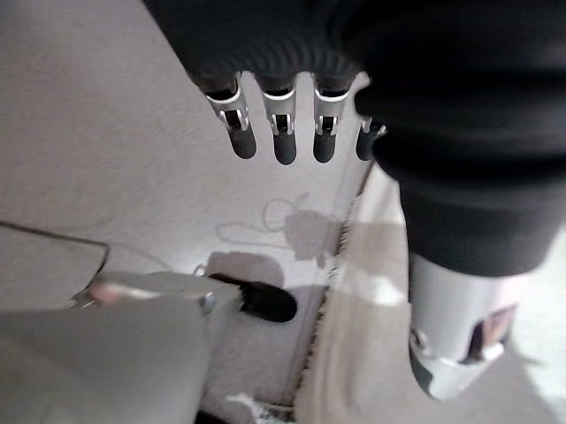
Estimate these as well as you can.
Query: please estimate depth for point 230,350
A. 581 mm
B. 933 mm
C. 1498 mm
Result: A
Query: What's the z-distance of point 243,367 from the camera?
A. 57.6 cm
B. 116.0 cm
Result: A
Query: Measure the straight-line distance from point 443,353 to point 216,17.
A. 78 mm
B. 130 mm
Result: B
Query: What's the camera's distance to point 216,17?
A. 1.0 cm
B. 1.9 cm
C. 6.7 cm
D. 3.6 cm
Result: C
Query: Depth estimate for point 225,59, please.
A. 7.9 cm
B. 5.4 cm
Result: A
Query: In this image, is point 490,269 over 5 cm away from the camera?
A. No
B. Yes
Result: B
